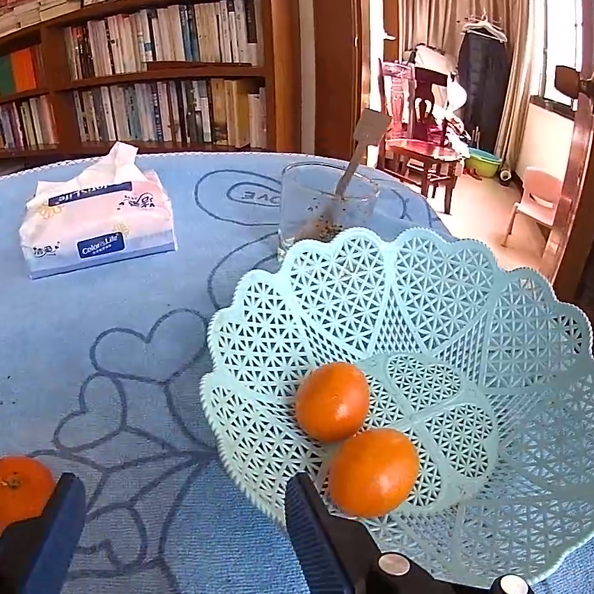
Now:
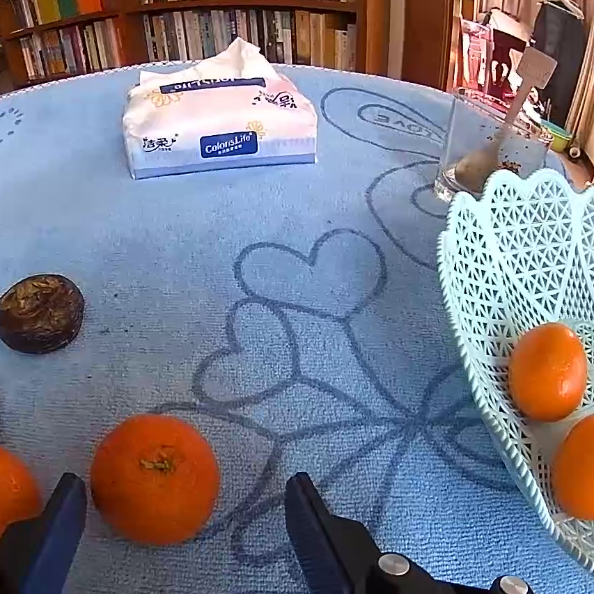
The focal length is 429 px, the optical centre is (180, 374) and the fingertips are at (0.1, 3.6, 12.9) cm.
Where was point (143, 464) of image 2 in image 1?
[2, 483]
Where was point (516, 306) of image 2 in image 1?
[322, 352]
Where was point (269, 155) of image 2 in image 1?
[134, 249]
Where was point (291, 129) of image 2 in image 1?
[150, 225]
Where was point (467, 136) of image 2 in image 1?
[296, 210]
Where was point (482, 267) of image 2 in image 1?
[281, 326]
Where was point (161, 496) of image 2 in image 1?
[13, 504]
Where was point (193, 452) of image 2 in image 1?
[35, 476]
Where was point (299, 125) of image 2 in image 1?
[157, 221]
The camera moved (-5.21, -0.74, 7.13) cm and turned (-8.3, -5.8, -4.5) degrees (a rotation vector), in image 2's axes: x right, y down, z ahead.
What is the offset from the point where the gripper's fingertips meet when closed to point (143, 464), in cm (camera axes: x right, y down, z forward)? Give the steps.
Same point in image 1: (2, 483)
Lens distortion: too large to triangulate
Depth by eye: about 11.2 cm
Right of the camera = (x - centre x) * depth / focal length = (143 - 180) * 11.2 / 429 = -1.0 cm
Down from the camera = (y - centre y) * depth / focal length = (464 - 374) * 11.2 / 429 = 2.3 cm
Offset = (right, down, depth) - fingertips = (-1.0, 2.3, 11.2) - (0.1, 3.6, 12.9) = (-1.1, -1.3, -1.7) cm
Between the fingers? maybe
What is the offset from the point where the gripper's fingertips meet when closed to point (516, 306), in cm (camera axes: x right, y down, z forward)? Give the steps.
Same point in image 1: (322, 352)
Lens distortion: too large to triangulate
Depth by eye: about 15.5 cm
Right of the camera: about 15.9 cm
Down from the camera: about -3.2 cm
Offset = (right, down, depth) - fingertips = (15.9, -3.2, 15.5) - (0.1, 3.6, 12.9) = (15.8, -6.8, 2.6) cm
Between the fingers? no
